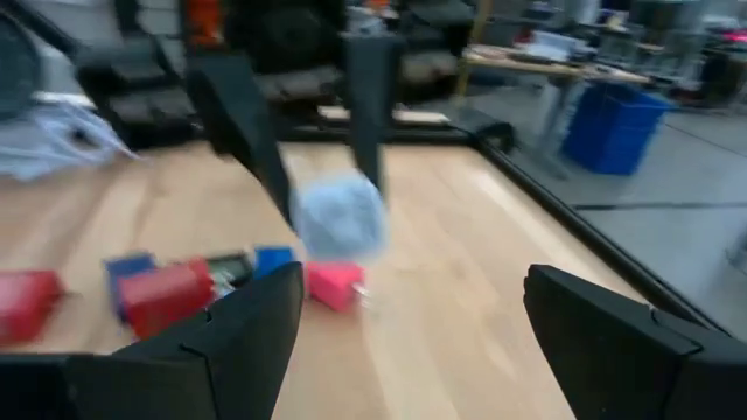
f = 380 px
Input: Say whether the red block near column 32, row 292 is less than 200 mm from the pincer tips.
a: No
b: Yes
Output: a
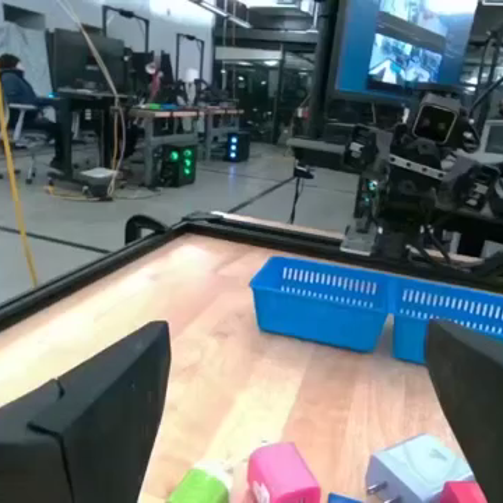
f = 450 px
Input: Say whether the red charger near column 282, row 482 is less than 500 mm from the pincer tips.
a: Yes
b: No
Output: a
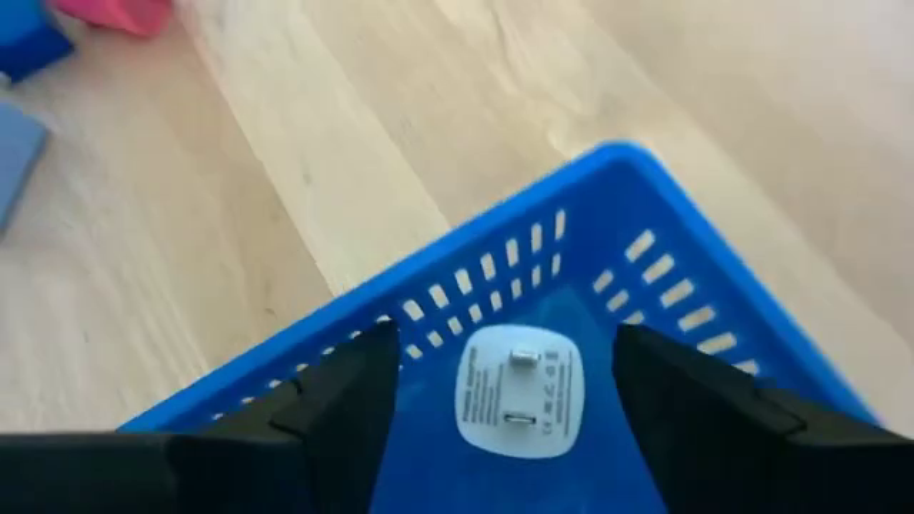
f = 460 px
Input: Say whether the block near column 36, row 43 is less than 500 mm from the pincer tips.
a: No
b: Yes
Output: b
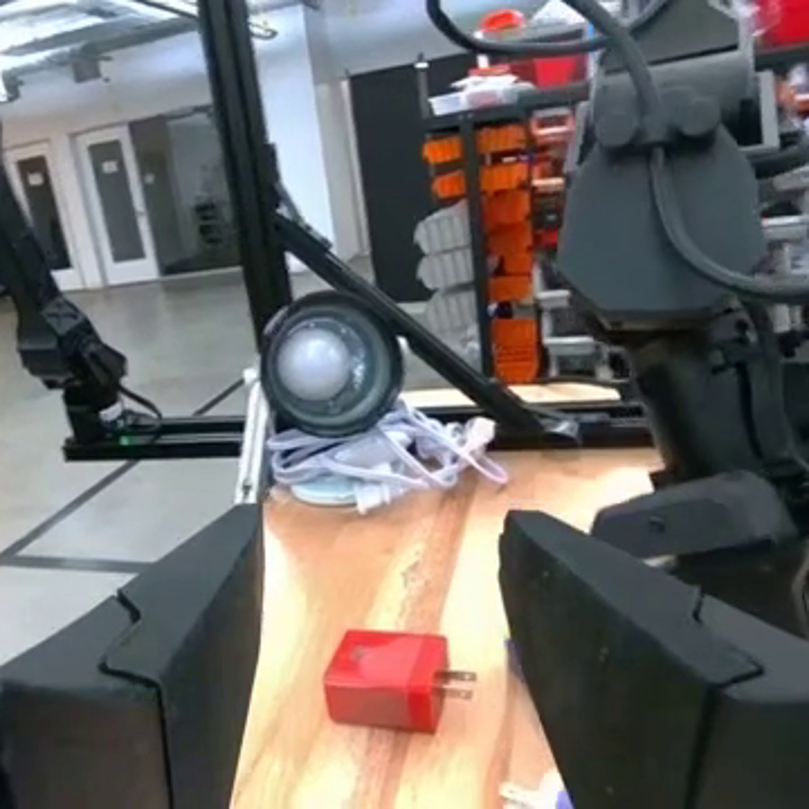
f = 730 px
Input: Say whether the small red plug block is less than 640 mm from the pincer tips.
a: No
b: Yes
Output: b
